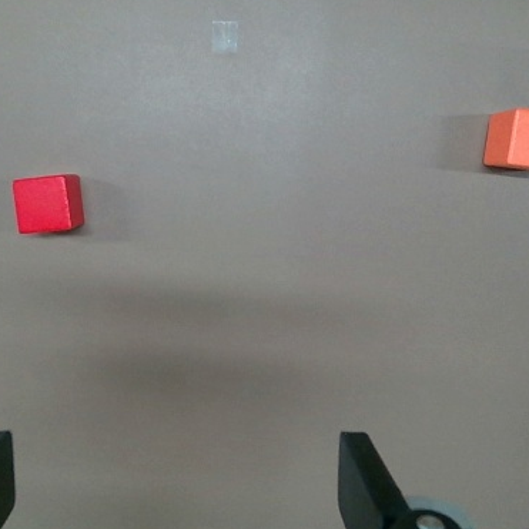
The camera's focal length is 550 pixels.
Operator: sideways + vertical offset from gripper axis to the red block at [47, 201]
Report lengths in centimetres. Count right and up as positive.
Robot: -13.8, 6.3
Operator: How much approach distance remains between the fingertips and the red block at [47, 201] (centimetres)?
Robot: 33.8
